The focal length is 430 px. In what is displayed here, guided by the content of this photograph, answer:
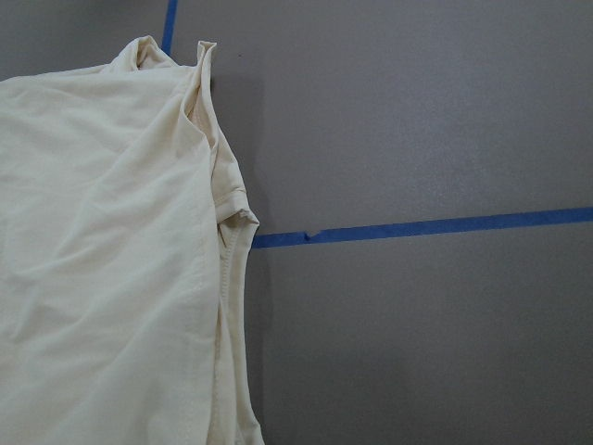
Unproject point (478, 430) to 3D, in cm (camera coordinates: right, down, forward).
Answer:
(10.0, 11.6, 23.7)

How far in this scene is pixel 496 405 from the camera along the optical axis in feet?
0.790

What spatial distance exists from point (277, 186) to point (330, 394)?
151 mm

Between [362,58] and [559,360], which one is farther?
[362,58]

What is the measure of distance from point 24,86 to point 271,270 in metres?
0.294

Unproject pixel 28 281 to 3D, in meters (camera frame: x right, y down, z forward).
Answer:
(-0.191, 0.043, 0.303)

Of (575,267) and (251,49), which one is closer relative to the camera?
(575,267)

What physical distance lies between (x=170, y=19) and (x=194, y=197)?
0.752ft

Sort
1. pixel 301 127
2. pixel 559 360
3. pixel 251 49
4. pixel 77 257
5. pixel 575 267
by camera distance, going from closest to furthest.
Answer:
1. pixel 559 360
2. pixel 575 267
3. pixel 77 257
4. pixel 301 127
5. pixel 251 49

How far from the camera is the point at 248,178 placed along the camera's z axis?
0.335m

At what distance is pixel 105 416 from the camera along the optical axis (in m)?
0.251

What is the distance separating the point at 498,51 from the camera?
1.139 ft

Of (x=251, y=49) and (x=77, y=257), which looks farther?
(x=251, y=49)

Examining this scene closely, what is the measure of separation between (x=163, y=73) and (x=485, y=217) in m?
0.288

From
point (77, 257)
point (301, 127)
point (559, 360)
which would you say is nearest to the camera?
point (559, 360)

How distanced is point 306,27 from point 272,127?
114mm

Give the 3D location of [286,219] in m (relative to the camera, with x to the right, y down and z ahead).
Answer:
(-0.008, -0.001, 0.313)

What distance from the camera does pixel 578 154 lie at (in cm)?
29.7

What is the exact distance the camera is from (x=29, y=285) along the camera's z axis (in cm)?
30.1

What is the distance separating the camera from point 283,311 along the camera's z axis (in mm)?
283

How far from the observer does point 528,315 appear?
0.847ft

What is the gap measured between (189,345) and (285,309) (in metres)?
0.065

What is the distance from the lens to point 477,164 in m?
0.307
